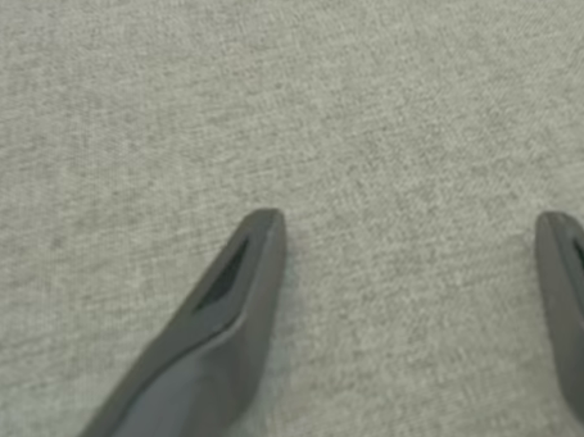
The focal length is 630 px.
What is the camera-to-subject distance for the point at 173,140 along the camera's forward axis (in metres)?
0.129

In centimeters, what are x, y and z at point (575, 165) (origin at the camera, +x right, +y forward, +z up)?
(5.1, 10.7, 1.0)

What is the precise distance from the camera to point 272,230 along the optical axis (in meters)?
0.097

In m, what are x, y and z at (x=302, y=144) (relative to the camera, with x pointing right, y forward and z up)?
(0.002, 0.122, 0.015)

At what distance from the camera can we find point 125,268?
0.110 m

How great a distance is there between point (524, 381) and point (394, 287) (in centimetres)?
2.4

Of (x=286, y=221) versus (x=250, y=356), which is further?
(x=286, y=221)

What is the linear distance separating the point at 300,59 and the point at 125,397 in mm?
89

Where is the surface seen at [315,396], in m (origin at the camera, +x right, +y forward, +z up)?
(0.004, 0.089, -0.025)

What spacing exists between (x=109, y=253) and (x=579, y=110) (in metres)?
0.090

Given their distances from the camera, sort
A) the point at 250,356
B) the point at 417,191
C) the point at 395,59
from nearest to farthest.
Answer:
the point at 250,356, the point at 417,191, the point at 395,59

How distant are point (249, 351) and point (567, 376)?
4.2 centimetres

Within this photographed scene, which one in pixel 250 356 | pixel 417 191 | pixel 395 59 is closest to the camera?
pixel 250 356

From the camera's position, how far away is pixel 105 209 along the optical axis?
119 millimetres

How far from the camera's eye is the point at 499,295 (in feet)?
0.307

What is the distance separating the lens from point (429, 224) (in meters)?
0.104

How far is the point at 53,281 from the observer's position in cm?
11.1

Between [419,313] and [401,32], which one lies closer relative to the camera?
[419,313]

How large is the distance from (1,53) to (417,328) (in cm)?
12.5

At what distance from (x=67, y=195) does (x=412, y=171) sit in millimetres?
64

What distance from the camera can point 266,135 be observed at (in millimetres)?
126

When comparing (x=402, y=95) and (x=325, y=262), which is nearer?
(x=325, y=262)

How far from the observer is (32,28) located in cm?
16.8
